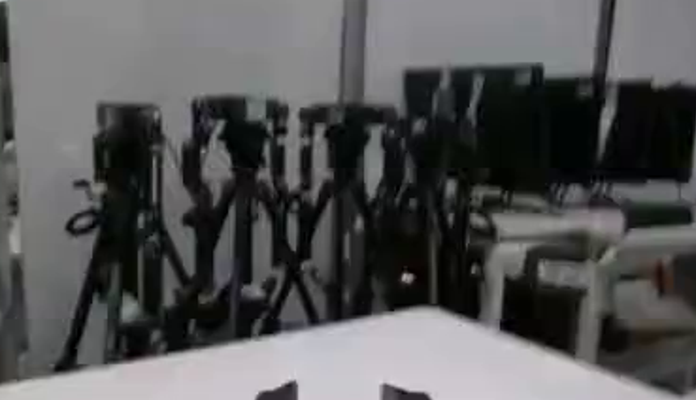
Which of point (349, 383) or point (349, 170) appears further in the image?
point (349, 170)

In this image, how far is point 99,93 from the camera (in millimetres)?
1493

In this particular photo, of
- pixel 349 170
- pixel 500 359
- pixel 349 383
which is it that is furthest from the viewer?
pixel 349 170

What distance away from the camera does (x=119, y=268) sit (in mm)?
1116

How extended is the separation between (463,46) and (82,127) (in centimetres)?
131.4

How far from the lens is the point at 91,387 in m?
0.536

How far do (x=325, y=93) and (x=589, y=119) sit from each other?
0.759 meters

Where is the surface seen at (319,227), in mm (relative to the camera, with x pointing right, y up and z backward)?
(-76, -73, -1632)

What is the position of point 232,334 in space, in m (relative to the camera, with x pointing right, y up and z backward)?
(-0.238, -0.278, -1.257)

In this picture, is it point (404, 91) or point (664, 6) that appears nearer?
point (404, 91)

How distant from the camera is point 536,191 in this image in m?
1.727

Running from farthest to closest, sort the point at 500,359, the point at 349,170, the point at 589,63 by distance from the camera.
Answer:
the point at 589,63, the point at 349,170, the point at 500,359

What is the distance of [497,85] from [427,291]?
1.974 feet

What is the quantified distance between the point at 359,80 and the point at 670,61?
1.692 metres

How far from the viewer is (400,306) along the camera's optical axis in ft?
4.576

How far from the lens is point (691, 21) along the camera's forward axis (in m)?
2.960

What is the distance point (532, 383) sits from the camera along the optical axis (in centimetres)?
60.4

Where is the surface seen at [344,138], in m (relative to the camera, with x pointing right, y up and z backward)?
(-0.012, 0.141, -1.475)

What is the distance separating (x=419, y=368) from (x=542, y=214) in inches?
53.18

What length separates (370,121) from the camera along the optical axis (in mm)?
1449

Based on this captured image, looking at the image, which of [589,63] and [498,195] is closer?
[498,195]

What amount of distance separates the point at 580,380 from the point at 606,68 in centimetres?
230.2

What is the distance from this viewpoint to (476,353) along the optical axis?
679 mm
